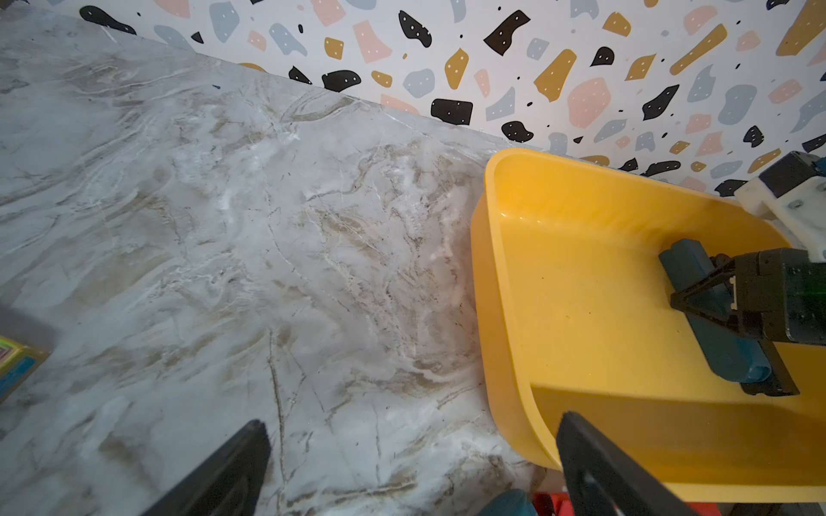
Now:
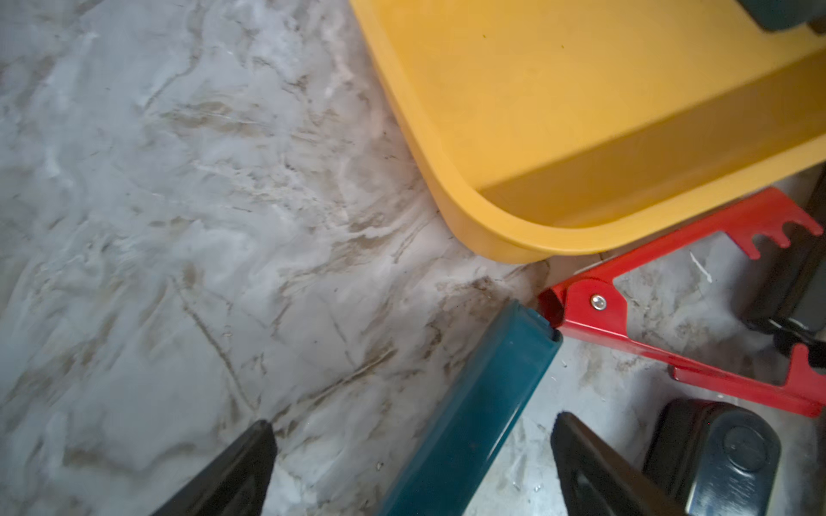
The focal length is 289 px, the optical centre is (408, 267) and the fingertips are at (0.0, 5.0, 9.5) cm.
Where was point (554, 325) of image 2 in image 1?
out of view
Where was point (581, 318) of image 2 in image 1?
out of view
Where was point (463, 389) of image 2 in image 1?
out of view
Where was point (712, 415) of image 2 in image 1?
out of view
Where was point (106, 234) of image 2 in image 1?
[237, 270]
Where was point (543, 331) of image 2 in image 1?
out of view
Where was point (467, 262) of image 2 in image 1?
[489, 436]
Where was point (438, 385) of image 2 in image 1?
out of view
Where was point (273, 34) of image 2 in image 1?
[411, 201]
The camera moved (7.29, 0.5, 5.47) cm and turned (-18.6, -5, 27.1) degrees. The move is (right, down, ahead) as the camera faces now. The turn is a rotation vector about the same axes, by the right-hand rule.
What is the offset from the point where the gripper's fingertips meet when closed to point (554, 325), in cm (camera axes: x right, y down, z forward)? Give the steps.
Same point in image 1: out of view, so can't triangulate
Estimated depth ≈ 14.4 cm
Right of the camera ≈ 7.3 cm
Down from the camera ≈ 2.7 cm
From the fingertips = (right, down, depth) − fingertips = (7.3, 2.7, 14.4) − (0.0, 5.0, 9.5) = (7.3, -2.3, 4.9) cm
If I closed now, would that point be between the fingertips? no
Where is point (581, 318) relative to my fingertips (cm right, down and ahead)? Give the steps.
Same point in image 1: out of view, so can't triangulate
Estimated depth ≈ 13.5 cm
Right of the camera ≈ 8.1 cm
Down from the camera ≈ 2.2 cm
From the fingertips = (right, down, depth) − fingertips = (8.1, 2.2, 13.5) − (0.0, 5.0, 9.5) = (8.1, -2.8, 4.0) cm
If I closed now, would that point be between the fingertips? no
